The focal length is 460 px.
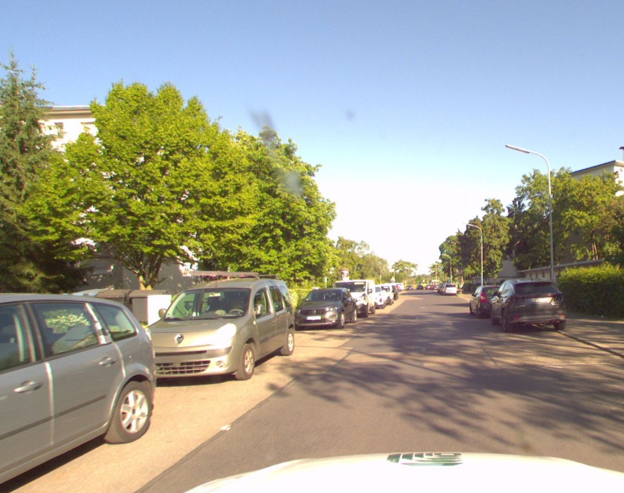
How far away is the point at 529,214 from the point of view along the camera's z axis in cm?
5674

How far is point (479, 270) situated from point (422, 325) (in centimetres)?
6146

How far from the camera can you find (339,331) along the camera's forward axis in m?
16.6

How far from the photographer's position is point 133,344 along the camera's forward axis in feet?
17.9

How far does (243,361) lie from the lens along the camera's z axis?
8.05 metres

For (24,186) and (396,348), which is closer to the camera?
(396,348)

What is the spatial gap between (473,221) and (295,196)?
34817mm

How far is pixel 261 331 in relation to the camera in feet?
29.2

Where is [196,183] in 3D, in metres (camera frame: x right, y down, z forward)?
(-4.35, -2.45, 20.27)

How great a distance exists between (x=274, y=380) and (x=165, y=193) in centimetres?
1340

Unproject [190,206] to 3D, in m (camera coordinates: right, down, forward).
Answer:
(-4.93, -1.62, 21.62)

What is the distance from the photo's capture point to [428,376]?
735 centimetres

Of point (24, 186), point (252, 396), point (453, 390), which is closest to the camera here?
point (453, 390)

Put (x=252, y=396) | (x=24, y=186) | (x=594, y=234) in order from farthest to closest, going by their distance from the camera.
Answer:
(x=594, y=234), (x=24, y=186), (x=252, y=396)

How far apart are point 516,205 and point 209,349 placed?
195 feet

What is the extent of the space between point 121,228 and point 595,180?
46.5m

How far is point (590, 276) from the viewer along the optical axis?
1698 centimetres

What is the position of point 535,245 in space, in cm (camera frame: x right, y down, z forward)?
(3211, -32, 6030)

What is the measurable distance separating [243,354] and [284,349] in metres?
2.71

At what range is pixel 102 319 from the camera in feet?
17.5

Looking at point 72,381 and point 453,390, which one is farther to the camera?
point 453,390

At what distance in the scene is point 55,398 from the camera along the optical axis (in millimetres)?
4285

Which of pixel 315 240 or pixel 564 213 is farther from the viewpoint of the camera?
pixel 564 213
